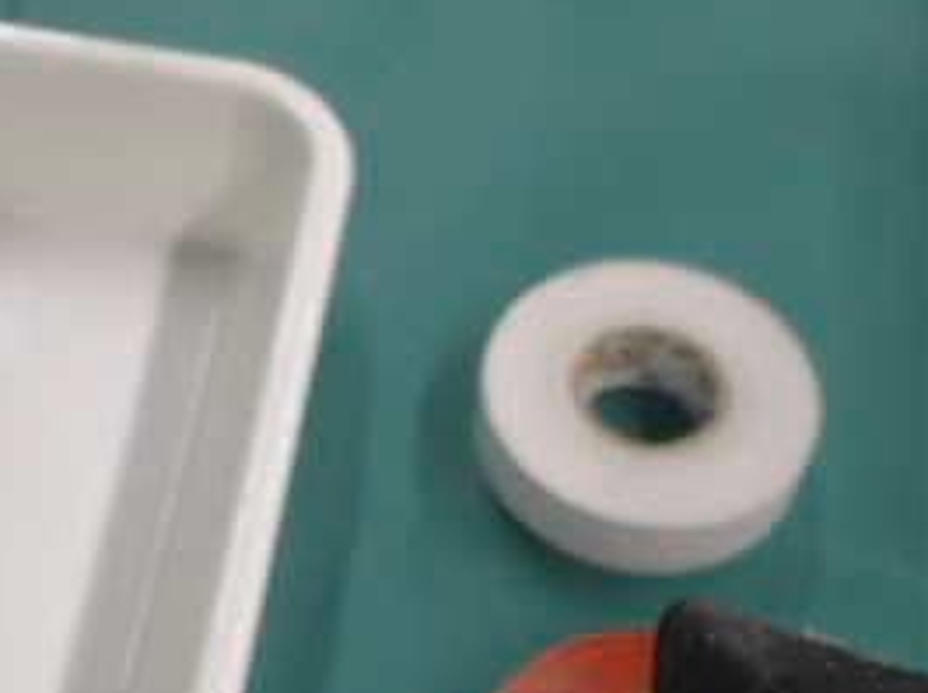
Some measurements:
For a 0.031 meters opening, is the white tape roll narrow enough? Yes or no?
No.
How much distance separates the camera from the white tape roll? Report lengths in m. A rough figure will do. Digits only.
0.48
